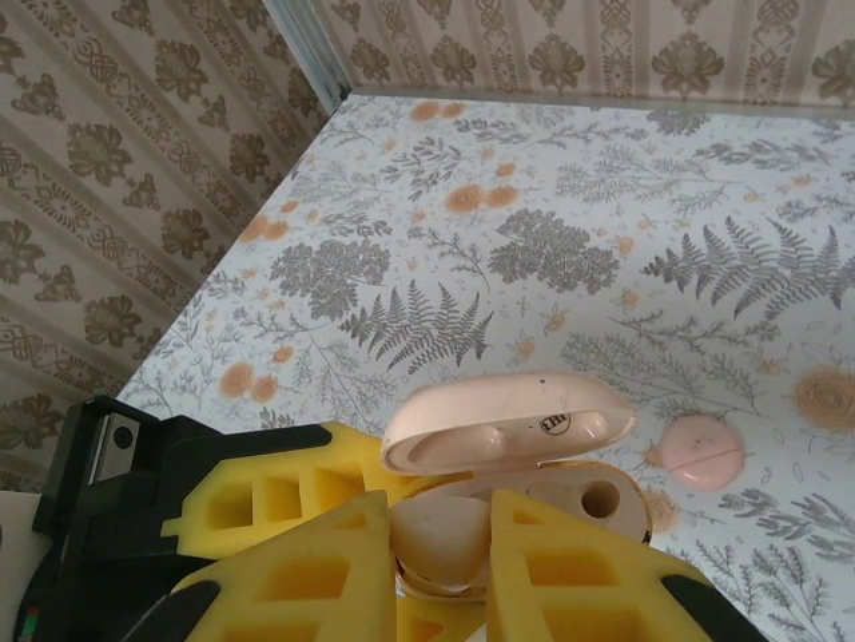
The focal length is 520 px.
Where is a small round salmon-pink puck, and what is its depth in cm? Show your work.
Pixel: (702, 454)
Endpoints: (701, 416), (701, 490)
Apparent span = 490 − 416 = 74 px
True span ≈ 4.8 cm
Distance from the camera = focal length × true span ÷ apparent span = 520 × 4.8 ÷ 74 = 33.7 cm
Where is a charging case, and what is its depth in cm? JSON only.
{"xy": [494, 431], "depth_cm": 10.4}
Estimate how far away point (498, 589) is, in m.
0.062
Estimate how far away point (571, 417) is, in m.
0.106
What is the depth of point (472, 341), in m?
0.466
